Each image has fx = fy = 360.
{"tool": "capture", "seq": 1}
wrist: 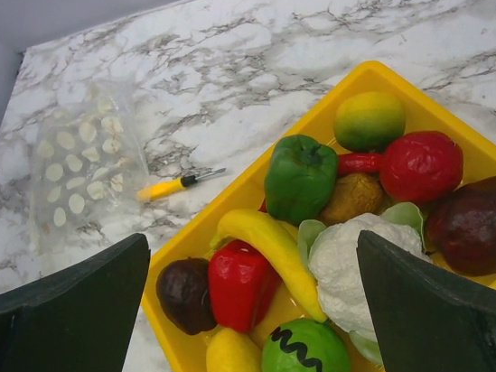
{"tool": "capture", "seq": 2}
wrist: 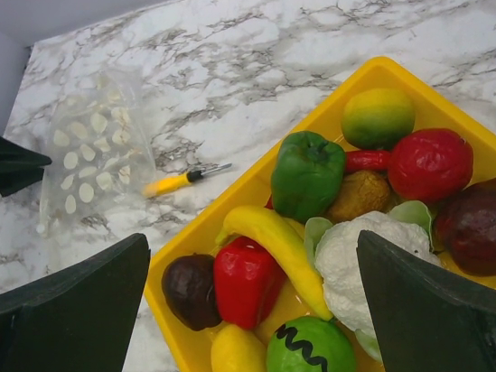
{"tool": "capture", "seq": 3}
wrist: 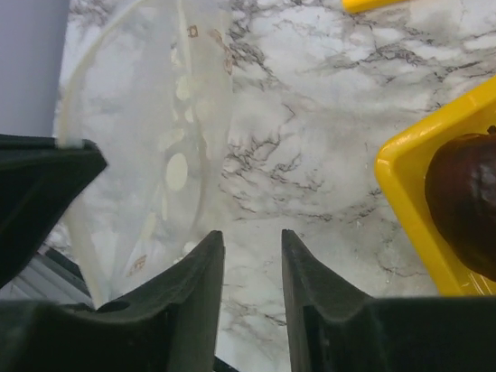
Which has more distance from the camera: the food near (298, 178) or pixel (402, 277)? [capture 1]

the food near (298, 178)

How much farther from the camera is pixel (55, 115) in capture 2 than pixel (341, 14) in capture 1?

19.8 cm

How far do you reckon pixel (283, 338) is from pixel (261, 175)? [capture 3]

14.8 cm

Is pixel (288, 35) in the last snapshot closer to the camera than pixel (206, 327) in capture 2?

yes

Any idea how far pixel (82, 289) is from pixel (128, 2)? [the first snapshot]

70.6 cm

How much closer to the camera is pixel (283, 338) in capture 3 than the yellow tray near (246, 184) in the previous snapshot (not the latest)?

8.0 cm

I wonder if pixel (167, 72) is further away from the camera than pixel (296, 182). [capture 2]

yes

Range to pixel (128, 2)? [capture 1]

67.1 cm

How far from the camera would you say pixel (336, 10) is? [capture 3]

28.8 cm

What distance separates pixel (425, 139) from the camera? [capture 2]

31.0 cm

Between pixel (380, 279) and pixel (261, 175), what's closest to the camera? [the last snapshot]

pixel (380, 279)

